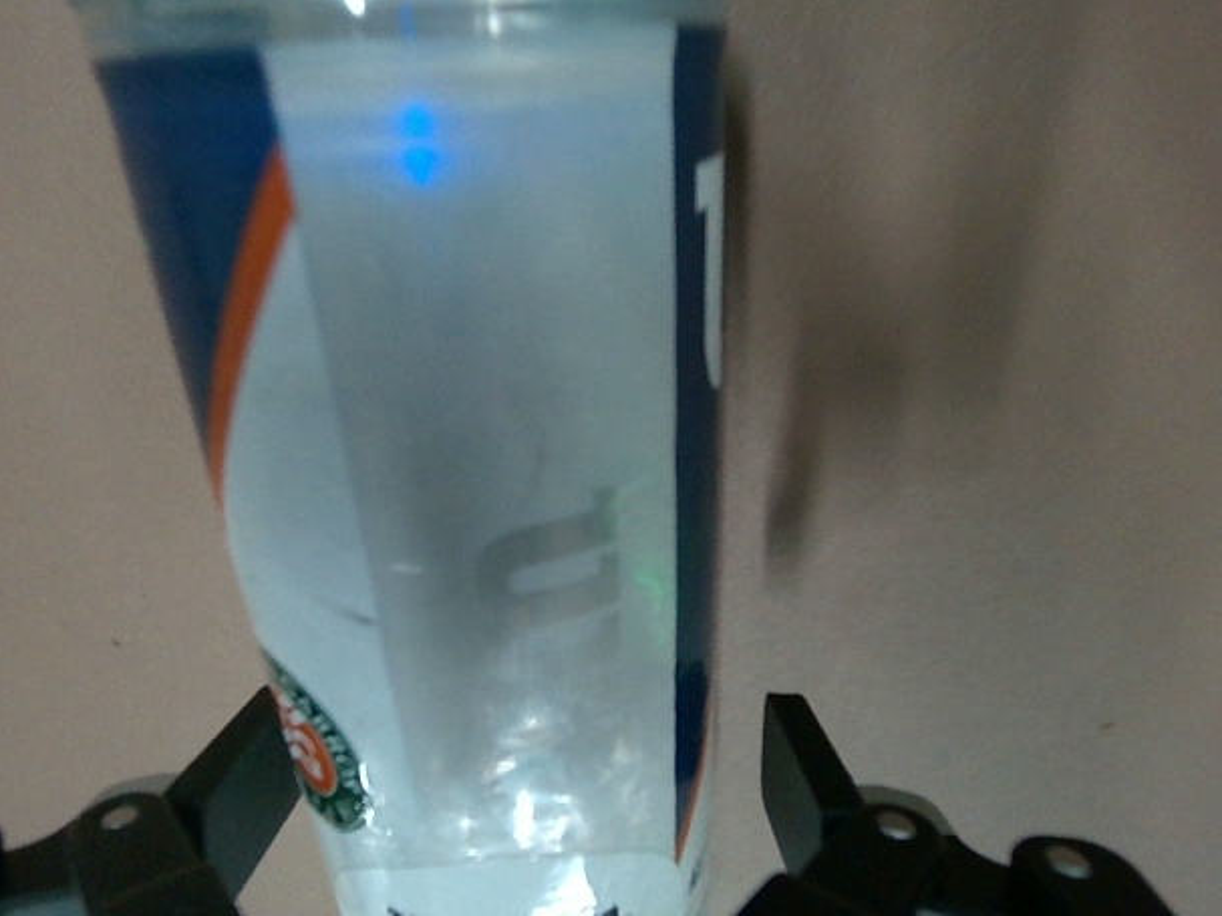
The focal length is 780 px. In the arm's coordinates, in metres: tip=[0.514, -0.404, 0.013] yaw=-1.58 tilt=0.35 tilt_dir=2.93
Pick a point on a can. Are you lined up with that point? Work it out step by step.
Can: pixel (427, 182)
Where the gripper would land: (547, 662)
Error right in the picture ≈ 0.001 m
Error up in the picture ≈ 0.116 m
Picture right, in the arm's axes = (cos(yaw), sin(yaw)) = (cos(-1.58), sin(-1.58)) = (-0.009, -1.000)
Picture up, in the arm's axes = (-sin(yaw), cos(yaw)) = (1.000, -0.009)
Move = error right × picture right + error up × picture up = 0.001 × (-0.009, -1.000) + 0.116 × (1.000, -0.009) = (0.116, -0.002) m
Goal = tip + move = (0.514, -0.404) + (0.116, -0.002) = (0.630, -0.406) m
Length of the move = √(0.116² + (-0.002)²) = 0.116 m
Lined up (within 0.02 m)? 0.116 ≥ 0.02, so no
